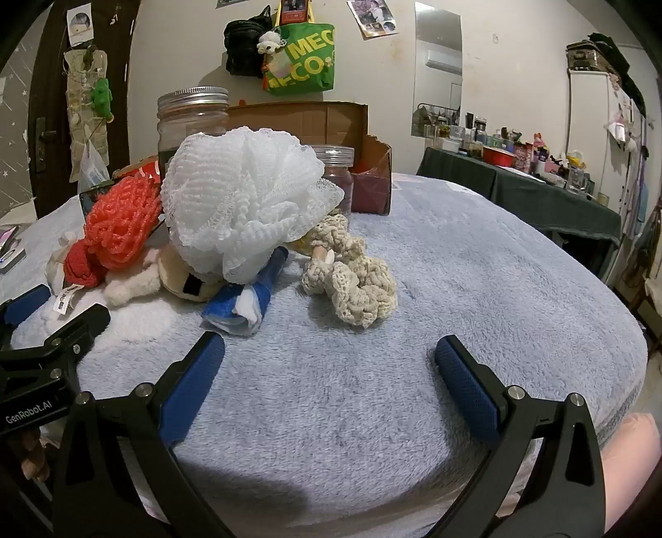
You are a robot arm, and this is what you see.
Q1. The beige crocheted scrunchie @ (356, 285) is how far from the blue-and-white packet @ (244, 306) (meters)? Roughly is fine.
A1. 0.05 m

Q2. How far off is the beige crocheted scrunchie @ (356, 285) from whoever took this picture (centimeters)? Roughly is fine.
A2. 12 cm

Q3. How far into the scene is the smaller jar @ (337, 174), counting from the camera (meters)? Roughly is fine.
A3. 0.16 m

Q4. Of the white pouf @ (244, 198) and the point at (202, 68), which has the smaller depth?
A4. the white pouf @ (244, 198)

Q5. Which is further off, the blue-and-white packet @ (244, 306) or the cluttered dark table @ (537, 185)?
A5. the cluttered dark table

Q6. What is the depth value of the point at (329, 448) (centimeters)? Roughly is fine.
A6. 7 cm

